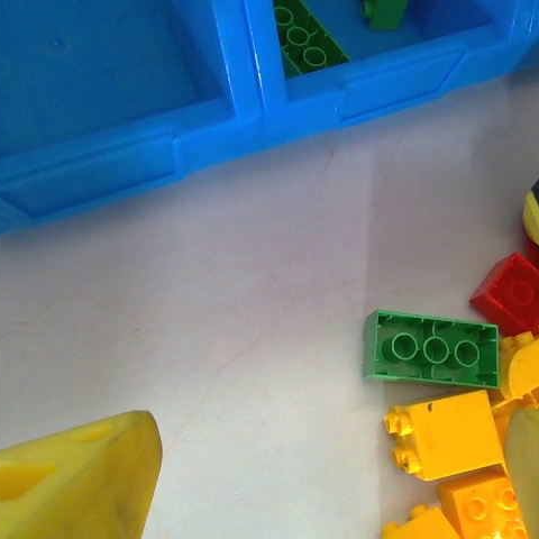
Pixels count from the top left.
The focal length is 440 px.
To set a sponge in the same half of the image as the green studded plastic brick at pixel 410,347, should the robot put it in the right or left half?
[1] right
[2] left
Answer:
[1]
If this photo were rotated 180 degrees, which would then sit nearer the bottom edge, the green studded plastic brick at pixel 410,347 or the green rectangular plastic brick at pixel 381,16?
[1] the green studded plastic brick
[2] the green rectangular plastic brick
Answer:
[2]
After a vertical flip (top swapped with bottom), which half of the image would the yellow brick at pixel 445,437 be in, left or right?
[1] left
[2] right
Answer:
[2]
